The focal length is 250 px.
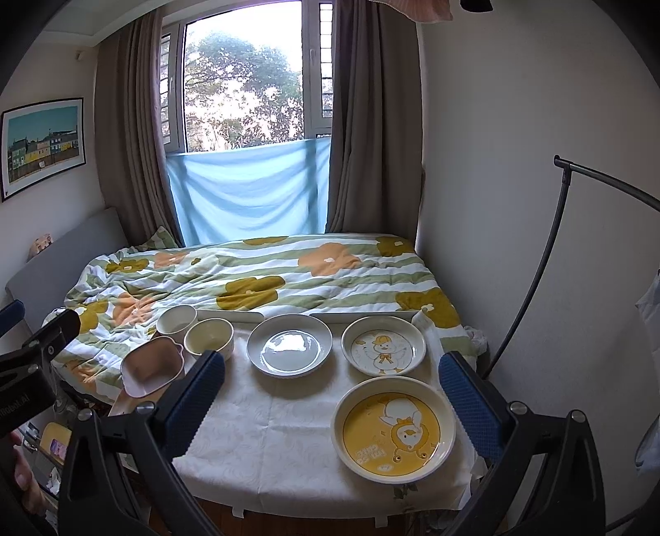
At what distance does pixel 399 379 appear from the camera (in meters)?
0.385

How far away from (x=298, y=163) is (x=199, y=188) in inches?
27.38

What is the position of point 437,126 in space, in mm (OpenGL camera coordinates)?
(544, 780, -1028)

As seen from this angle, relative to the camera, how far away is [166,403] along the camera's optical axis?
0.233ft

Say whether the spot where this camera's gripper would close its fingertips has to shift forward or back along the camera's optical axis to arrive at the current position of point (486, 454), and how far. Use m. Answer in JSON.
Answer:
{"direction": "back", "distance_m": 0.065}

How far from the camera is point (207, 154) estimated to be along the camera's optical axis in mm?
1385

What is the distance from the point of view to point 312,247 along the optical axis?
125.9 cm

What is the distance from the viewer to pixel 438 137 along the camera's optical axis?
1052 millimetres

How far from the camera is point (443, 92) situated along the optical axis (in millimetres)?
867

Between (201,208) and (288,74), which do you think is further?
(201,208)

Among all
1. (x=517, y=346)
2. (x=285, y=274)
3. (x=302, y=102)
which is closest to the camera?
(x=517, y=346)

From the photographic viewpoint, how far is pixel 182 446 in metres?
0.066

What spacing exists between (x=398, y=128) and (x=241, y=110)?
3.321 feet

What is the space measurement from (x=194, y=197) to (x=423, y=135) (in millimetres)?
1513

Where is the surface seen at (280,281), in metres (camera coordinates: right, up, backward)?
(-0.208, -0.006, -1.039)

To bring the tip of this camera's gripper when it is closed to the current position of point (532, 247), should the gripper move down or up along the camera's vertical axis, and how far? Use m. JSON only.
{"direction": "up", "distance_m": 0.132}

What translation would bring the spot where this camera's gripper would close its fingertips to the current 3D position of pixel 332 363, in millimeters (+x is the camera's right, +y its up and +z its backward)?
(2, -126, -347)

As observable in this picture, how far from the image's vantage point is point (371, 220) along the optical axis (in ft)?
5.135

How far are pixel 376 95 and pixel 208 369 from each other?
58.92 inches

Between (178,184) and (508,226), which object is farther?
(178,184)

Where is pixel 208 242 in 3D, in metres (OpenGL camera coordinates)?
(-0.860, 0.270, -1.638)

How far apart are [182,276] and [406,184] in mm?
1343

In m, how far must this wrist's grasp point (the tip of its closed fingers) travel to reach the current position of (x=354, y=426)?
0.283

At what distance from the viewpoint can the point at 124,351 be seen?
26.87 inches

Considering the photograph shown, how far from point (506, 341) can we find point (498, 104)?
741 mm

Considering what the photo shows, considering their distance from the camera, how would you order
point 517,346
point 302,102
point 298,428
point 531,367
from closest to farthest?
point 298,428
point 531,367
point 517,346
point 302,102

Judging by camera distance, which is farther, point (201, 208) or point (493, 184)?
point (201, 208)
